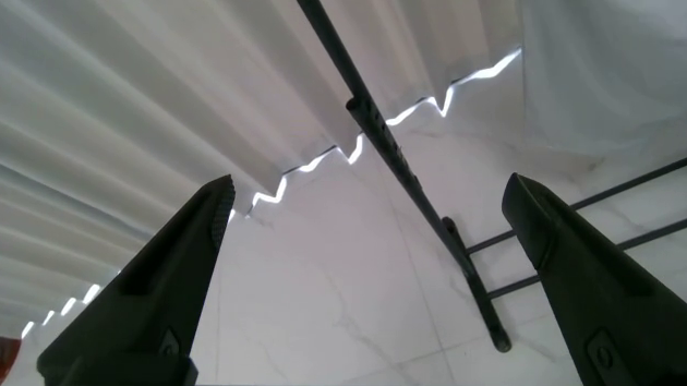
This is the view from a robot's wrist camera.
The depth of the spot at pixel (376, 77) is 4.3 feet.
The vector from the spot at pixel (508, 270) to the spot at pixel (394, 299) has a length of 1.1 feet.
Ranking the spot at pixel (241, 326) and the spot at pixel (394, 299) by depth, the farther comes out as the spot at pixel (241, 326).
